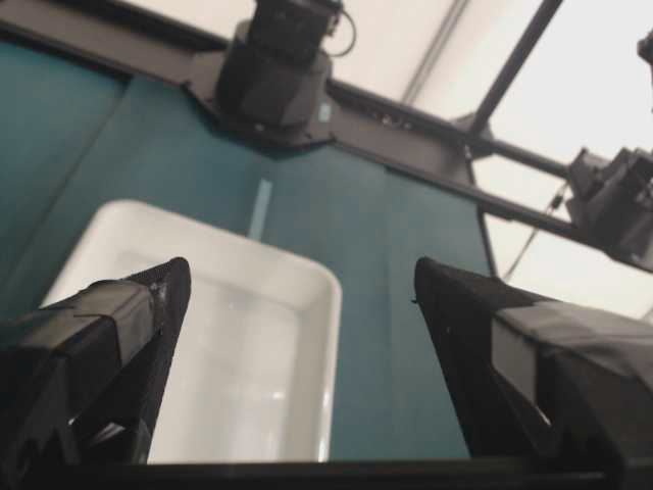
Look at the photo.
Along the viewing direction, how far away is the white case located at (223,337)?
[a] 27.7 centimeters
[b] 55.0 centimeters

b

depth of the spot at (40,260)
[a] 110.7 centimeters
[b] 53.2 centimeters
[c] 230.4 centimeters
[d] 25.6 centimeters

b

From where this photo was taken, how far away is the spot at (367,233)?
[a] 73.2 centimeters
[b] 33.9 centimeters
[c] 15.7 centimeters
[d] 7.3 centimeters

a

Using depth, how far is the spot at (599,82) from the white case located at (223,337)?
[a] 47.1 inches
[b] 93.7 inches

a

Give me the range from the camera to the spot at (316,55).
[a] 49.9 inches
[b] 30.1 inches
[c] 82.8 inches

b

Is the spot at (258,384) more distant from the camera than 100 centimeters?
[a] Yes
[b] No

b

